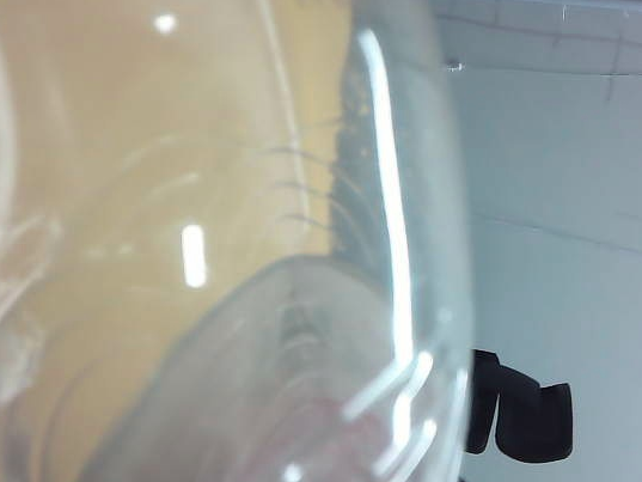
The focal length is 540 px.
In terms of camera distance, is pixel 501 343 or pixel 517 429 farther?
pixel 501 343

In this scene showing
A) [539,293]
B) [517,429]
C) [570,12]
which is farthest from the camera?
[539,293]

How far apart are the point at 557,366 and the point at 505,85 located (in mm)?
845

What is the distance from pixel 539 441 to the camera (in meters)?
1.118

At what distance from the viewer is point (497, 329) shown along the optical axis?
1.664 metres

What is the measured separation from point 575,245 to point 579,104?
0.393 meters

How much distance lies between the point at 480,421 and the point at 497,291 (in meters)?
0.619

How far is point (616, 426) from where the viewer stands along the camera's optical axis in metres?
1.590

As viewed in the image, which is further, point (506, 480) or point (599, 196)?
point (506, 480)

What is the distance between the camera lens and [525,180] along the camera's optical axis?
61.07 inches

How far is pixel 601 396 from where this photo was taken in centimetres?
158.9

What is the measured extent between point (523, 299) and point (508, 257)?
13.6 centimetres

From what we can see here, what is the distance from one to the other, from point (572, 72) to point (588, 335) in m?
0.749

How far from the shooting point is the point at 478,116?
155.8cm

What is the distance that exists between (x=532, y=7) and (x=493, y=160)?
0.417 meters

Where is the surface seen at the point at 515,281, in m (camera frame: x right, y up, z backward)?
(0.586, -0.122, -1.619)

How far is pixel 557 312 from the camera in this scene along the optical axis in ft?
5.231

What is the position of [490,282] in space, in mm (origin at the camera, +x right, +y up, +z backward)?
(518, -128, -1643)

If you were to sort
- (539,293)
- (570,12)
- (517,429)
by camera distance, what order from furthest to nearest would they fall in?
(539,293) → (570,12) → (517,429)

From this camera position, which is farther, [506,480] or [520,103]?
[506,480]

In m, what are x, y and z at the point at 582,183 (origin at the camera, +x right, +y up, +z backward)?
(0.732, 0.160, -1.502)

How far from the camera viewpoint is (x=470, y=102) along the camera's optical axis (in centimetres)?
155.8

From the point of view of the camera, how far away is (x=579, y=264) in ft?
5.083
